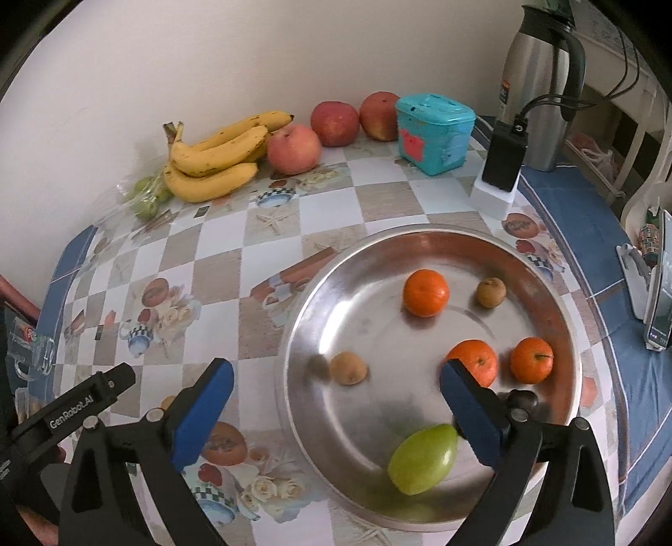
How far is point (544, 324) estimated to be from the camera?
0.531 feet

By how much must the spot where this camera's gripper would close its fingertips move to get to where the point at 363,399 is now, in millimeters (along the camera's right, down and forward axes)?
(20, 46, 50)

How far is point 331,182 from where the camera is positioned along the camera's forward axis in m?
0.299

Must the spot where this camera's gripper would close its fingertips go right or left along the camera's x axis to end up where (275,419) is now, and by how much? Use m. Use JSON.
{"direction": "left", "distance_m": 0.048}

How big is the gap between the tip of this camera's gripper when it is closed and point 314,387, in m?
0.065

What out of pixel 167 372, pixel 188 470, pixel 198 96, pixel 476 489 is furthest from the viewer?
pixel 198 96

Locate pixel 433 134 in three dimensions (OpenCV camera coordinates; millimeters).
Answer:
(108, -170, 232)

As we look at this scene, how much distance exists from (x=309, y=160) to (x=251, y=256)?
14.5cm

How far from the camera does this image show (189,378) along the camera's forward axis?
8.20 inches

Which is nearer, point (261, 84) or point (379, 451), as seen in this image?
point (379, 451)

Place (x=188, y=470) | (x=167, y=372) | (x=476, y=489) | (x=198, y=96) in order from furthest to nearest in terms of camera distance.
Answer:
1. (x=198, y=96)
2. (x=167, y=372)
3. (x=188, y=470)
4. (x=476, y=489)

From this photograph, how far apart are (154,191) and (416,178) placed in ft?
1.283

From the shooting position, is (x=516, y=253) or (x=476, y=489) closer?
(x=476, y=489)

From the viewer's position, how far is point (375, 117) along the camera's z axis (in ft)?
0.996

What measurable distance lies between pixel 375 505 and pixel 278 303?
0.600ft

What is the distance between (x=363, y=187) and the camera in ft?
0.938

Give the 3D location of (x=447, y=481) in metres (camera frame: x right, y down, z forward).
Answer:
(0.082, 0.139, 0.135)

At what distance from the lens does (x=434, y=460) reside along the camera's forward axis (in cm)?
12.2

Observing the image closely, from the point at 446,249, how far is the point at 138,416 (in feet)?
1.162

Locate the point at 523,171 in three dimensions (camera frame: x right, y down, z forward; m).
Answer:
(0.278, -0.173, 0.273)

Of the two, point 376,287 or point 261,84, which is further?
point 261,84

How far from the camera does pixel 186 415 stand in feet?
0.219

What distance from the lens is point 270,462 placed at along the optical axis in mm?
164

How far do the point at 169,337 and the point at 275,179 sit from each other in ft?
0.791

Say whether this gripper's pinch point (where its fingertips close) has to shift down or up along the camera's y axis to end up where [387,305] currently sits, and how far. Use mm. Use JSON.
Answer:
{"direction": "up", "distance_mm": 23}

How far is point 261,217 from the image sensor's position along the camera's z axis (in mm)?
287

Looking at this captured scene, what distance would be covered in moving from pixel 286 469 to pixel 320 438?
0.146 ft
